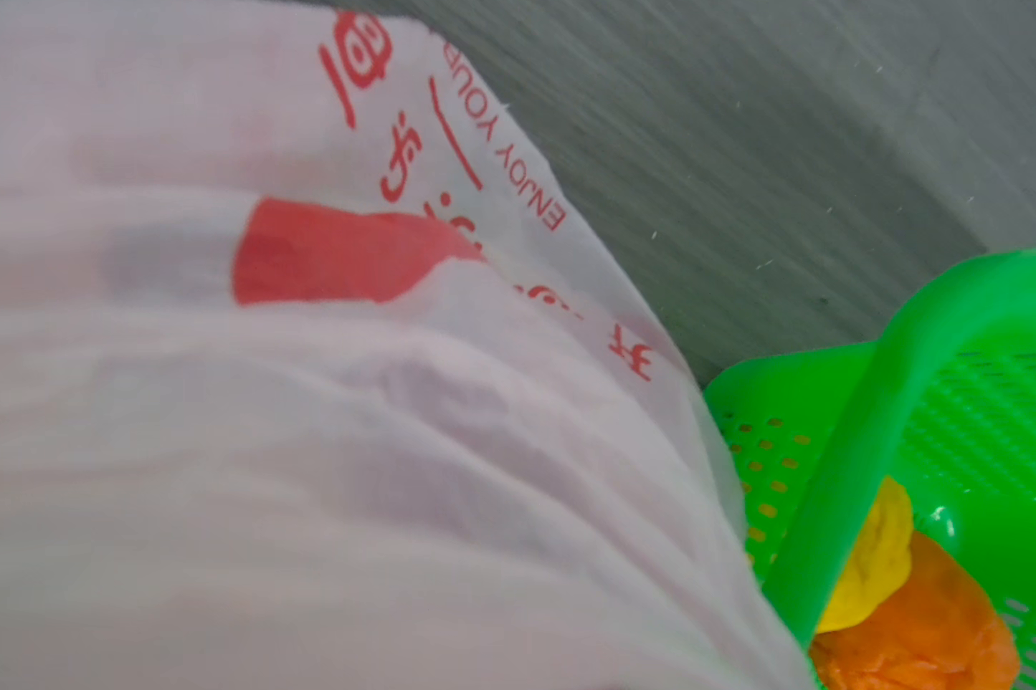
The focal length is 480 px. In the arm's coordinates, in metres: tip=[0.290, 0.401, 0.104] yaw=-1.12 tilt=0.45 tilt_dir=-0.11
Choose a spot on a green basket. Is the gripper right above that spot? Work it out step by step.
Green basket: pixel (1017, 395)
Where the gripper would land: (431, 503)
Gap right in the image ≈ 0.206 m
Gap up in the image ≈ 0.038 m
Image right, in the arm's axes = (cos(yaw), sin(yaw)) = (cos(-1.12), sin(-1.12)) = (0.436, -0.900)
Image up, in the arm's axes = (-sin(yaw), cos(yaw)) = (0.900, 0.436)
Move = gap right × image right + gap up × image up = 0.206 × (0.436, -0.900) + 0.038 × (0.900, 0.436) = (0.124, -0.169) m
New position = tip + move = (0.290, 0.401) + (0.124, -0.169) = (0.414, 0.232) m
Distance to move = √(0.124² + (-0.169)²) = 0.210 m
Lined up (within 0.02 m)? 0.210 ≥ 0.02, so no
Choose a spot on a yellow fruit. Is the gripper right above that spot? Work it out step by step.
Yellow fruit: pixel (879, 562)
Where the gripper would land: (431, 503)
Gap right in the image ≈ 0.137 m
Gap up in the image ≈ -0.009 m
Image right, in the arm's axes = (cos(yaw), sin(yaw)) = (cos(-1.12), sin(-1.12)) = (0.436, -0.900)
Image up, in the arm's axes = (-sin(yaw), cos(yaw)) = (0.900, 0.436)
Move = gap right × image right + gap up × image up = 0.137 × (0.436, -0.900) + (-0.009) × (0.900, 0.436) = (0.052, -0.127) m
New position = tip + move = (0.290, 0.401) + (0.052, -0.127) = (0.342, 0.274) m
Distance to move = √(0.052² + (-0.127)²) = 0.137 m
Lined up (within 0.02 m)? 0.137 ≥ 0.02, so no
